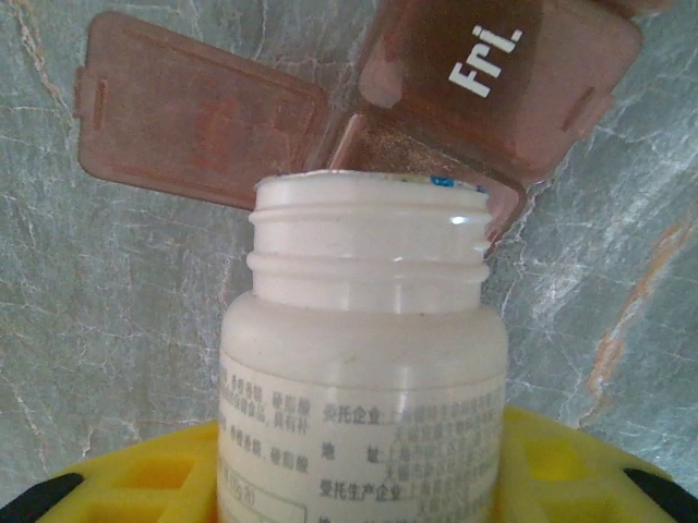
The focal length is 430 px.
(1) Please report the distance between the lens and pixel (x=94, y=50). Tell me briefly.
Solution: The distance between the lens and pixel (x=94, y=50) is 64 millimeters.
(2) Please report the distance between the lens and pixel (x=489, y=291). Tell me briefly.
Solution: The distance between the lens and pixel (x=489, y=291) is 113 millimeters.
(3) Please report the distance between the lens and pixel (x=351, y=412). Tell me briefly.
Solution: The distance between the lens and pixel (x=351, y=412) is 57 millimeters.
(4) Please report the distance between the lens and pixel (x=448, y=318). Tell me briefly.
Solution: The distance between the lens and pixel (x=448, y=318) is 63 millimeters.
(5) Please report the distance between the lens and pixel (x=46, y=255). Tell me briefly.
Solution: The distance between the lens and pixel (x=46, y=255) is 140 millimeters.
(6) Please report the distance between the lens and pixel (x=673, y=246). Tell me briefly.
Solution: The distance between the lens and pixel (x=673, y=246) is 98 millimeters.
